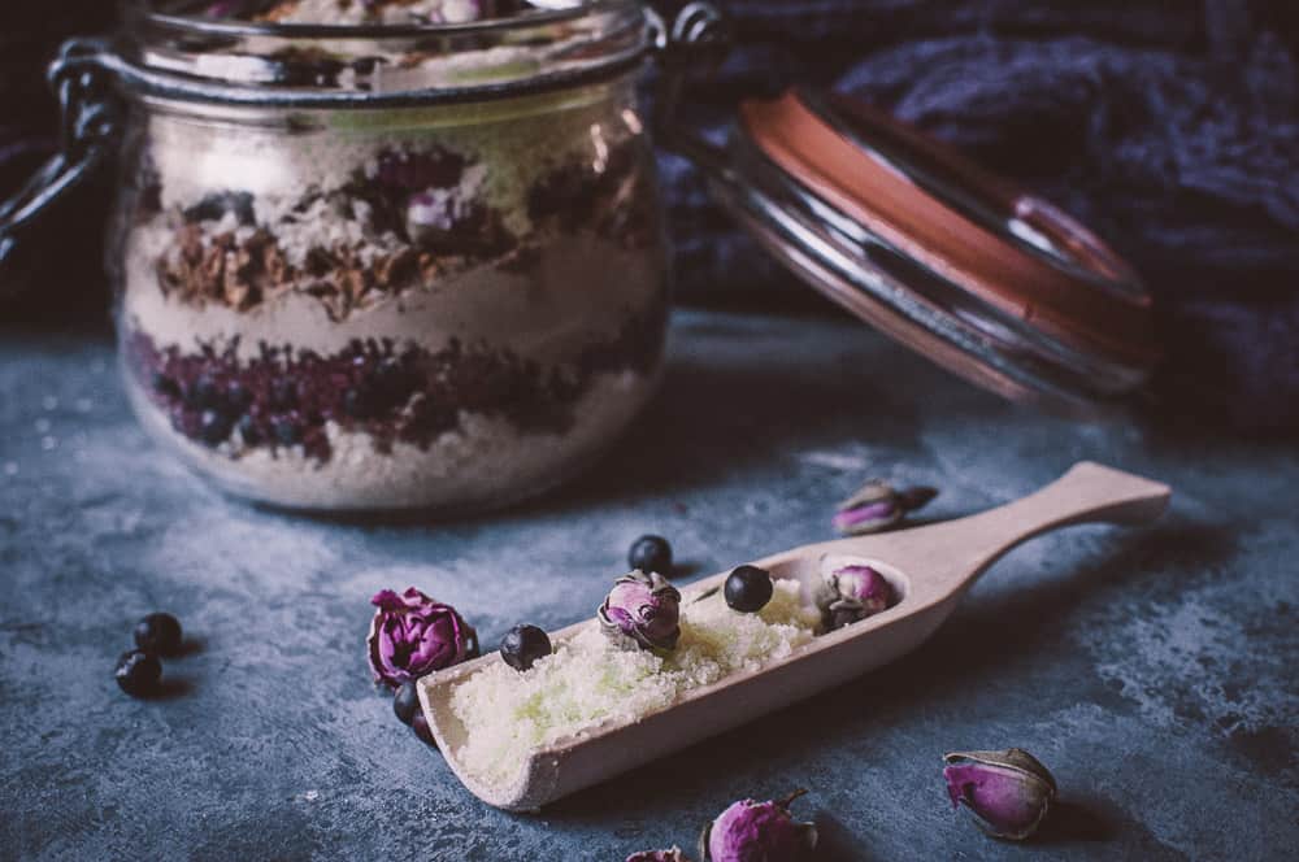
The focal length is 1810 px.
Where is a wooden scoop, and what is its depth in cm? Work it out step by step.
Pixel: (819, 660)
Edges: (465, 784), (1156, 483)
Size in the image = √((1156 - 465)² + (784 - 483)²) = 754 px
True size ≈ 12.6 cm
Distance = focal length · true size / size in the image = 1810 · 12.6 / 754 = 30.2 cm
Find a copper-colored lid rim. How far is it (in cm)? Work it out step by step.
Pixel: (951, 233)
Edges: (744, 104), (1154, 338)
Size in the image = √((1154 - 744)² + (338 - 104)²) = 472 px
True size ≈ 9.5 cm
Distance = focal length · true size / size in the image = 1810 · 9.5 / 472 = 36.4 cm
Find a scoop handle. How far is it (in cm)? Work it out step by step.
Pixel: (1021, 523)
Edges: (881, 557), (1164, 484)
Size in the image = √((1164 - 881)² + (557 - 484)²) = 292 px
True size ≈ 5.4 cm
Distance = focal length · true size / size in the image = 1810 · 5.4 / 292 = 33.5 cm
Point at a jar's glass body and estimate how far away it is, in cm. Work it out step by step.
Pixel: (391, 294)
Edges: (118, 301), (664, 282)
Size in the image = √((664 - 118)² + (301 - 282)²) = 546 px
True size ≈ 10.2 cm
Distance = focal length · true size / size in the image = 1810 · 10.2 / 546 = 33.8 cm
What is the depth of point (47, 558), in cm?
34.9
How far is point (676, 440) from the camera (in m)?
0.404
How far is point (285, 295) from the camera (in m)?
0.330
